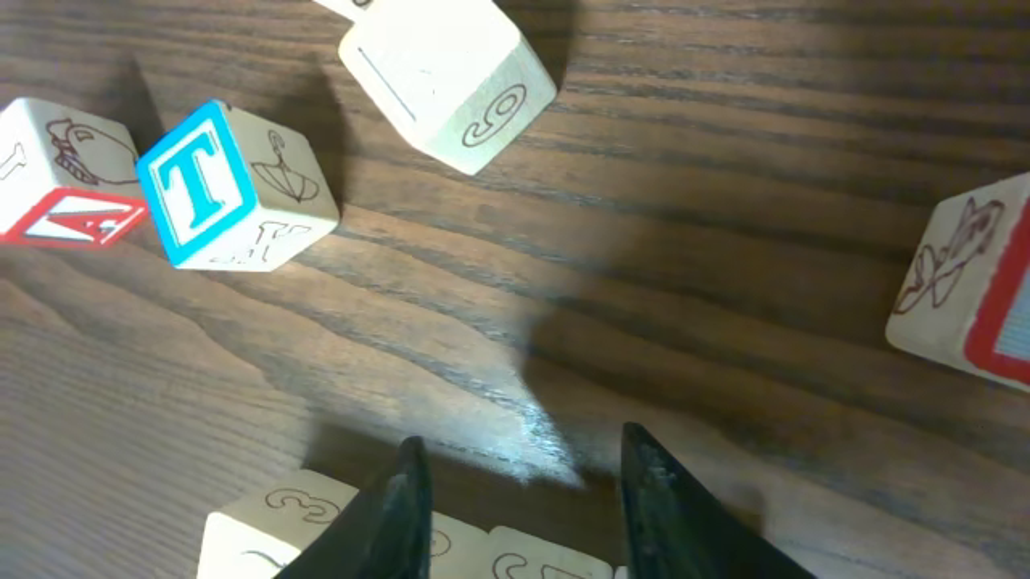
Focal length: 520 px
> check: width of the blue-lettered cube located at (242,203) < 1 inch? (yes/no)
no
> Between the blue-lettered cube located at (242,203) and the red-lettered cube located at (73,203), which is nearer the lens?
the blue-lettered cube
